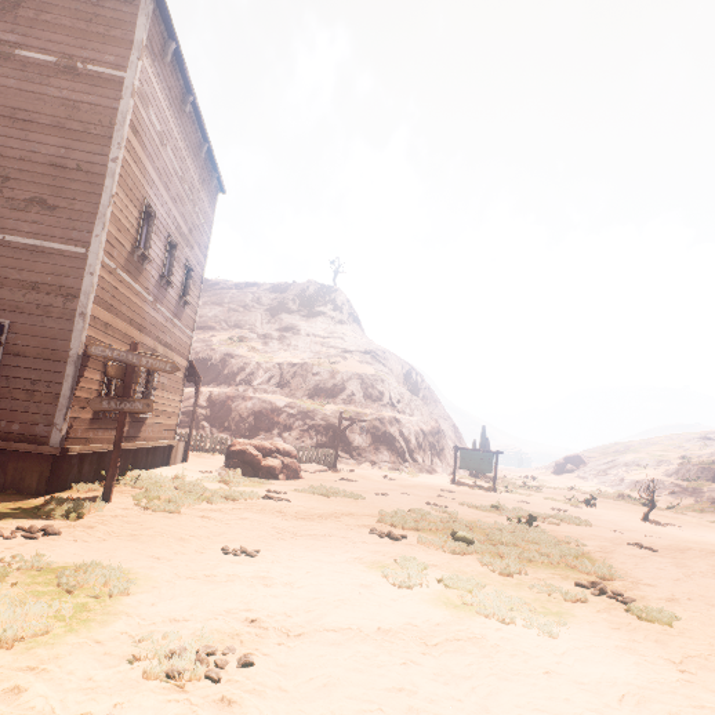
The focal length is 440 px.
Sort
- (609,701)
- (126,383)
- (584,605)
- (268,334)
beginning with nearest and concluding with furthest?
1. (609,701)
2. (584,605)
3. (126,383)
4. (268,334)

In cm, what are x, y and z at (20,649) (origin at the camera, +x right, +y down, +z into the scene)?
(-269, 234, 341)

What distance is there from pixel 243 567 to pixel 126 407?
4570 millimetres

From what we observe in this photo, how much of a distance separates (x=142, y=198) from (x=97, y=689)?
10881 mm

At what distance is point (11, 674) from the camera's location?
10.0 ft

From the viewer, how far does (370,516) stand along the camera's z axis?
1102cm

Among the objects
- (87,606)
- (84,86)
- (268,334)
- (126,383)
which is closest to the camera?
(87,606)

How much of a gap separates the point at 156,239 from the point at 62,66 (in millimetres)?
3927

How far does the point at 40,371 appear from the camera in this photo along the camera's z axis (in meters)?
8.82

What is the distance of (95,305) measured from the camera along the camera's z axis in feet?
31.2

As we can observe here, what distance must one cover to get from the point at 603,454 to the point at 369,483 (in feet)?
154

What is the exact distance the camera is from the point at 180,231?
1426cm

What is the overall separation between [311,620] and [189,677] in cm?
164

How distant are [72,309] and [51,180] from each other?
109 inches

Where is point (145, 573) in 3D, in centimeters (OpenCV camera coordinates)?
(-264, 271, 536)

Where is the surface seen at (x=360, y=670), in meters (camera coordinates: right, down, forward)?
(0.03, 2.76, 3.69)

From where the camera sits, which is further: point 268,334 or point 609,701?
point 268,334

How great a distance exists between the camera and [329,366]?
116 ft

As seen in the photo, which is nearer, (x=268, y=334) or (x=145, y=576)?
(x=145, y=576)

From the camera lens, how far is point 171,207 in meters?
13.3

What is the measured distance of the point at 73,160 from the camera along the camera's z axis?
9.63 meters

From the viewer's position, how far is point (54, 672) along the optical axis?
10.3 feet

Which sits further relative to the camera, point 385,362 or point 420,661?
point 385,362
